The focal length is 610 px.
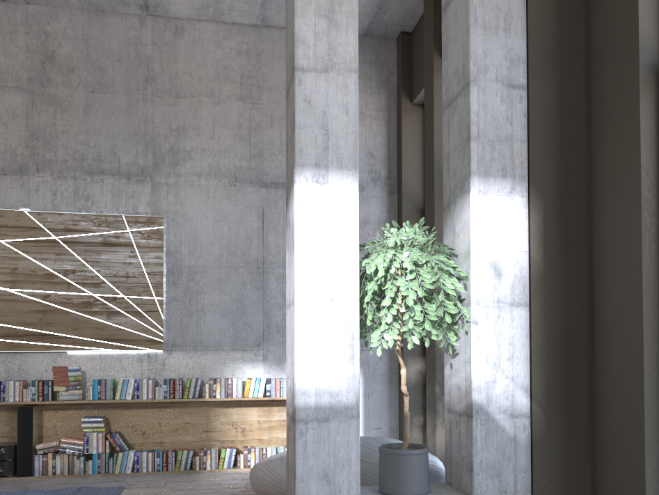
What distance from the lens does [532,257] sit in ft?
13.3

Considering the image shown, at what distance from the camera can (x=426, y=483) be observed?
3825 mm

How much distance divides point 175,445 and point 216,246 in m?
2.31

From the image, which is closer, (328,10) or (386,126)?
(328,10)

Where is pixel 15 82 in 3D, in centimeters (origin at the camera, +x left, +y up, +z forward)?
(342, 177, 701)

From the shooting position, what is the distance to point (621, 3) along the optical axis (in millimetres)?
4034

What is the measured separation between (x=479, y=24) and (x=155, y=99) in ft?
13.8

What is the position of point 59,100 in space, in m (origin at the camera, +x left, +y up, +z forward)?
(2.97, 1.59, 7.06)

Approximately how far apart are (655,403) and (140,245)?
537 centimetres

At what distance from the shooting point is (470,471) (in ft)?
12.4

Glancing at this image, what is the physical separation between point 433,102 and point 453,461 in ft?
12.5

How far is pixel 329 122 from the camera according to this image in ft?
13.0

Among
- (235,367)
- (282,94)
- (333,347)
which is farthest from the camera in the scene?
(282,94)

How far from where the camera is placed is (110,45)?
726 centimetres

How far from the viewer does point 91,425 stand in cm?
627

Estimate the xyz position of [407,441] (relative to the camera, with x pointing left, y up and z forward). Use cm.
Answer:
(-52, -128, 391)

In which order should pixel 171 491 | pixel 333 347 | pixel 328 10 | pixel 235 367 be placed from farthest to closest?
pixel 235 367
pixel 171 491
pixel 328 10
pixel 333 347

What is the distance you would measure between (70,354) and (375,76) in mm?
4816

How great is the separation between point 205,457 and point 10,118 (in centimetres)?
426

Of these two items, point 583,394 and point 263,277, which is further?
point 263,277

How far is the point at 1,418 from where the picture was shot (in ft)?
20.9

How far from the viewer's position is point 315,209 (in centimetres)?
384

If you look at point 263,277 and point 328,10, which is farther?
point 263,277
